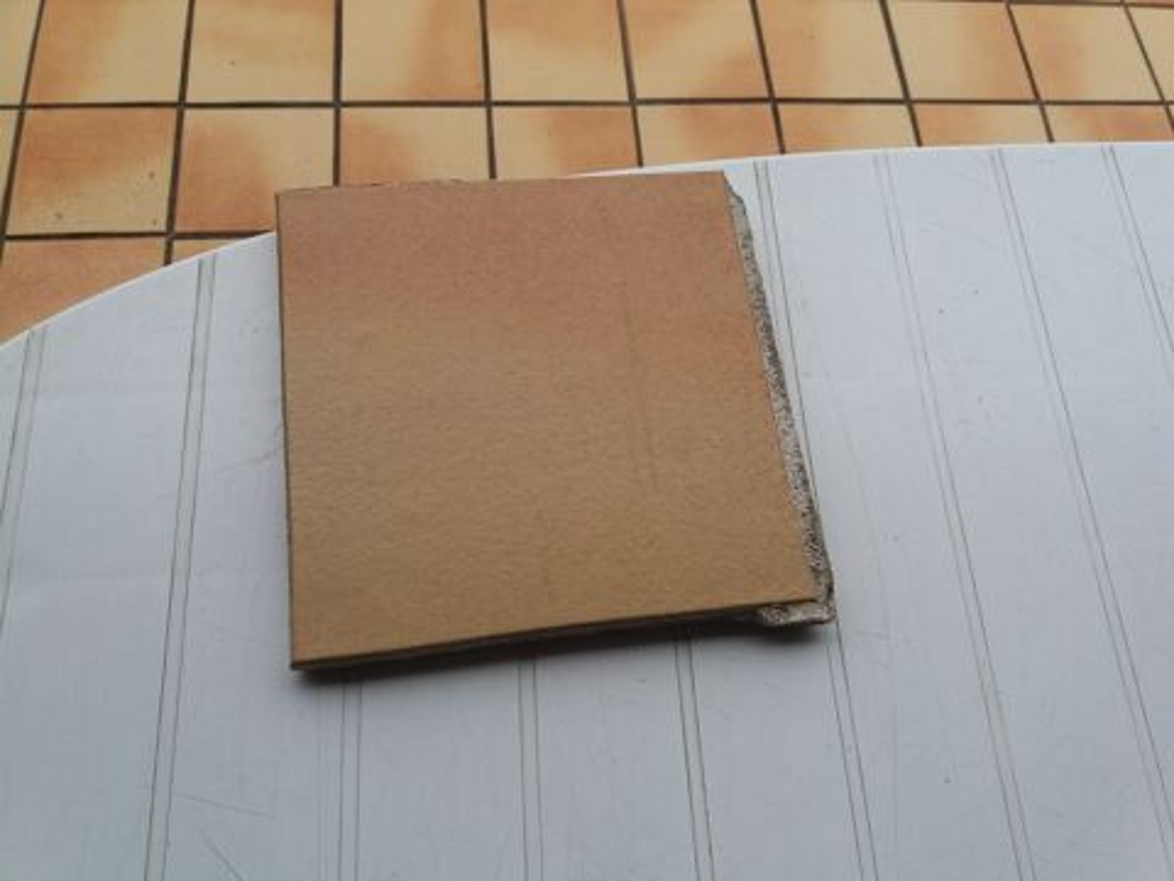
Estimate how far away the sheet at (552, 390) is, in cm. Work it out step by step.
Edges: (281, 418), (792, 418)
Physical size: about 21.5 cm
Size in the image = 792 - 281 = 511 px
Focal length: about 950 px
Distance = focal length * physical size / size in the image = 950 * 21.5 / 511 = 40.0 cm
